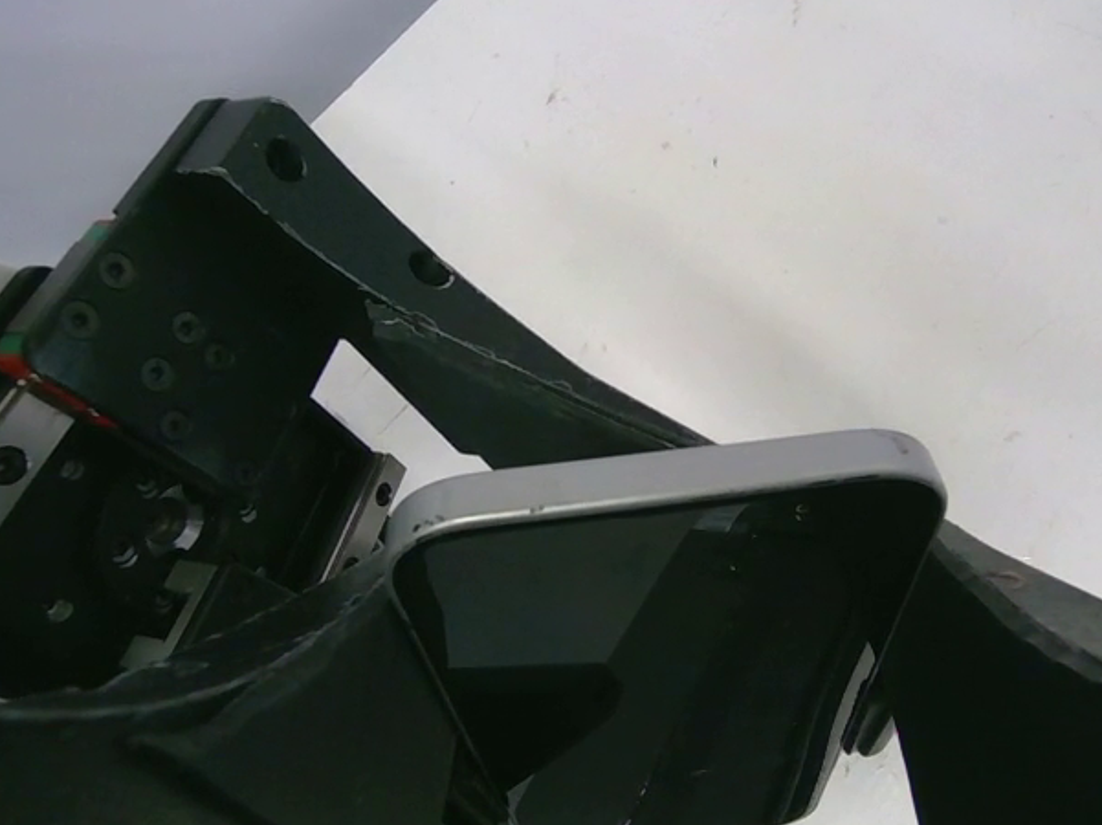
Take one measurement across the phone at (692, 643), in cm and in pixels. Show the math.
True size ≈ 6.5 cm
Edge pixels: (440, 673), (893, 620)
Size in pixels = √((893 - 440)² + (673 - 620)²) = 456 px
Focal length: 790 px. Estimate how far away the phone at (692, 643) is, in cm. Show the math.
Depth = focal length · true size / size in pixels = 790 · 6.5 / 456 = 11.3 cm
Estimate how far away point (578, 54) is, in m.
0.54
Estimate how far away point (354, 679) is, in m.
0.09
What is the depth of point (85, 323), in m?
0.13
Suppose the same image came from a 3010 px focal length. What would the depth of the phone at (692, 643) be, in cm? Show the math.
Depth = focal length · true size / size in pixels = 3010 · 6.5 / 456 = 42.9 cm
